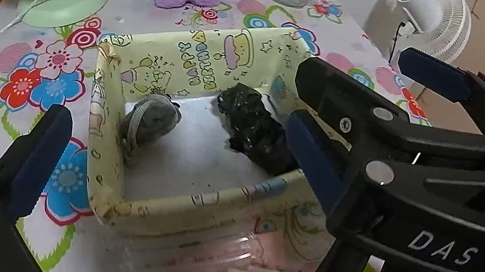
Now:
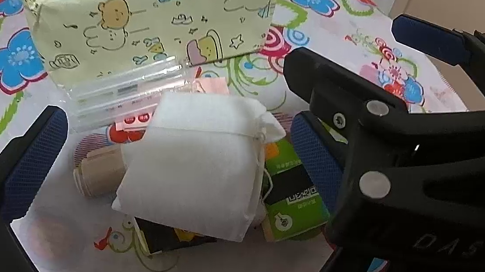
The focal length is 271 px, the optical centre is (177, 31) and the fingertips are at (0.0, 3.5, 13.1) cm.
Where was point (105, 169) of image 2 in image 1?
out of view
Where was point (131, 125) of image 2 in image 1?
out of view
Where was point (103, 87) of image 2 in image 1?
[165, 244]
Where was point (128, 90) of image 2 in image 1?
[189, 246]
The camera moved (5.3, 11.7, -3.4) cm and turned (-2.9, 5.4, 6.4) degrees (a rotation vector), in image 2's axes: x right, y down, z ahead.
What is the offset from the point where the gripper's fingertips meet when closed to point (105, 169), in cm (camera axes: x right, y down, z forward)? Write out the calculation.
Match in image 1: out of view, so can't triangulate
Depth by eye ≈ 15.3 cm
Right of the camera ≈ -4.6 cm
Down from the camera ≈ 8.9 cm
Offset = (right, down, depth) - fingertips = (-4.6, 8.9, 15.3) - (0.0, 3.5, 13.1) = (-4.6, 5.4, 2.2) cm
Is that point where the fingertips would close? no
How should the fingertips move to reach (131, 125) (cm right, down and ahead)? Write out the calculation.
Match in image 1: out of view, so can't triangulate
Depth by eye ≈ 19.0 cm
Right of the camera ≈ -3.4 cm
Down from the camera ≈ 6.9 cm
Offset = (right, down, depth) - fingertips = (-3.4, 6.9, 19.0) - (0.0, 3.5, 13.1) = (-3.4, 3.4, 5.9) cm
Is that point where the fingertips would close? no
